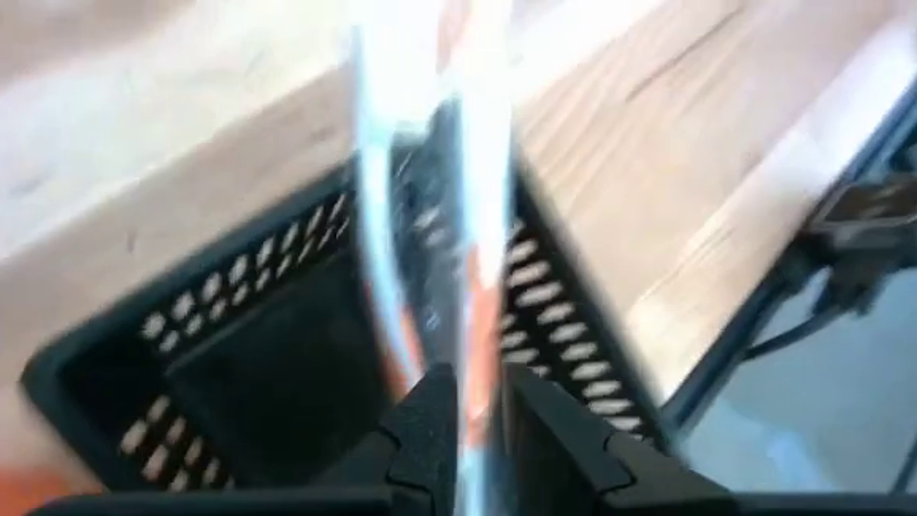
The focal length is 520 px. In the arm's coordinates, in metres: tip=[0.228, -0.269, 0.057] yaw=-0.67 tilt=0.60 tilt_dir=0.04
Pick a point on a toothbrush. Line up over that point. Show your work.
Toothbrush: pixel (425, 238)
Going straight down, the gripper lands at: (372, 355)
Error right in the picture ≈ -0.007 m (measured parallel to the ground, though from here the point appears right of the landing spot)
Error up in the picture ≈ 0.031 m
Picture right, in the arm's axes = (cos(yaw), sin(yaw)) = (cos(-0.67), sin(-0.67)) = (0.784, -0.621)
Picture up, in the arm's axes = (-sin(yaw), cos(yaw)) = (0.621, 0.784)
Move = error right × picture right + error up × picture up = -0.007 × (0.784, -0.621) + 0.031 × (0.621, 0.784) = (0.014, 0.029) m
Target = tip + move = (0.228, -0.269) + (0.014, 0.029) = (0.242, -0.240) m
Length of the move = √(0.014² + 0.029²) = 0.032 m
Already lined up (within 0.02 m)? 0.032 ≥ 0.02, so no
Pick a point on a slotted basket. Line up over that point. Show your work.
Slotted basket: pixel (284, 350)
Going straight down, the gripper lands at: (372, 355)
Error right in the picture ≈ -0.028 m
Error up in the picture ≈ 0.003 m
Picture right, in the arm's axes = (cos(yaw), sin(yaw)) = (cos(-0.67), sin(-0.67)) = (0.784, -0.621)
Picture up, in the arm's axes = (-sin(yaw), cos(yaw)) = (0.621, 0.784)
Move = error right × picture right + error up × picture up = -0.028 × (0.784, -0.621) + 0.003 × (0.621, 0.784) = (-0.020, 0.020) m
Target = tip + move = (0.228, -0.269) + (-0.020, 0.020) = (0.208, -0.249) m
Length of the move = √((-0.020)² + 0.020²) = 0.028 m
Already lined up (within 0.02 m)? 0.028 ≥ 0.02, so no
